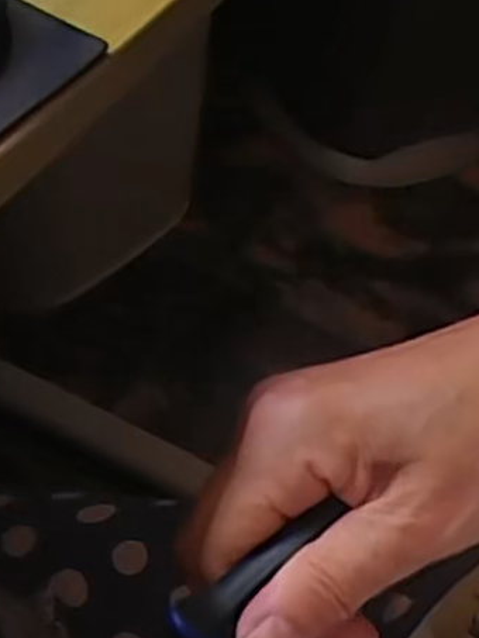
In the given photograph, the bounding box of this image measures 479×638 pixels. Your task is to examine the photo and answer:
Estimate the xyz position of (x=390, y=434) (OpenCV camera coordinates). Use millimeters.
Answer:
(39, 30, 235)

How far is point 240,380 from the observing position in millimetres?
1262

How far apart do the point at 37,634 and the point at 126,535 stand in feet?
0.216

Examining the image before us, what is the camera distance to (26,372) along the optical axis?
3.633 ft

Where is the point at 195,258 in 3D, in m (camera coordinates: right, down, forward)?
(-0.065, -0.085, 1.306)

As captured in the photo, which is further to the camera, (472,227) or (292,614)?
(472,227)

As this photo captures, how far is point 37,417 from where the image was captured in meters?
1.087

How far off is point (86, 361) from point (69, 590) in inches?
30.01

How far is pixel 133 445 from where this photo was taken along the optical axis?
3.611 feet

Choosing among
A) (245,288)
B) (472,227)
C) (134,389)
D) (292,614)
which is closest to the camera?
(292,614)

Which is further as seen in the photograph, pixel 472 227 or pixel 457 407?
pixel 472 227

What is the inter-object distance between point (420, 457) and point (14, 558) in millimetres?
282

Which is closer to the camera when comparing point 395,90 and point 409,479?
point 409,479

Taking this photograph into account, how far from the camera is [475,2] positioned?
1.264 metres

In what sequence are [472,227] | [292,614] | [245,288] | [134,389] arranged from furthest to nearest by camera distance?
[472,227] → [245,288] → [134,389] → [292,614]

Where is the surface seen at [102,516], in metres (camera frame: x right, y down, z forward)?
(-0.073, 0.105, 0.469)

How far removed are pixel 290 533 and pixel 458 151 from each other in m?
1.378

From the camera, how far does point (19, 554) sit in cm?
44.9

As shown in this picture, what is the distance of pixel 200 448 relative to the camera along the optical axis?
111.3 cm

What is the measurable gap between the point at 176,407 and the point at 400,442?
3.030 ft

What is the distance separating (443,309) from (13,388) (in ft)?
2.135

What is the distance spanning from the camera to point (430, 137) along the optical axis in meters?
1.518

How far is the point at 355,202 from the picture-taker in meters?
1.460
